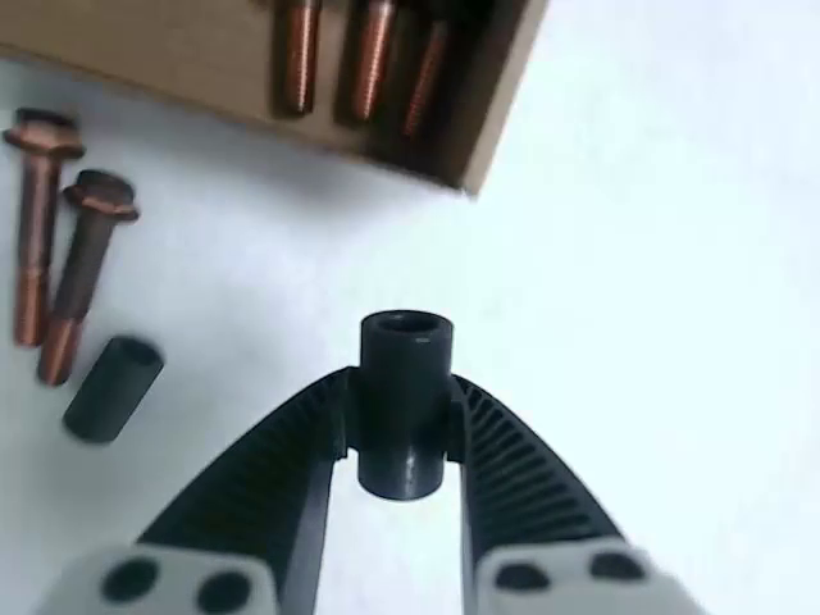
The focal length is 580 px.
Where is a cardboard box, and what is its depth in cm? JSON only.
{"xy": [194, 53], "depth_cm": 16.3}
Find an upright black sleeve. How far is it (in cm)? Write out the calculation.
Location: (406, 344)
Edges: (390, 498), (412, 310)
Size in pixels = √((412 - 390)² + (498 - 310)²) = 189 px
Actual size ≈ 4.2 cm
Distance from the camera = focal length · actual size / size in pixels = 580 · 4.2 / 189 = 12.9 cm
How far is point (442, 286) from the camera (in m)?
0.186
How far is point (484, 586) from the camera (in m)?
0.074
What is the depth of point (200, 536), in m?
0.083
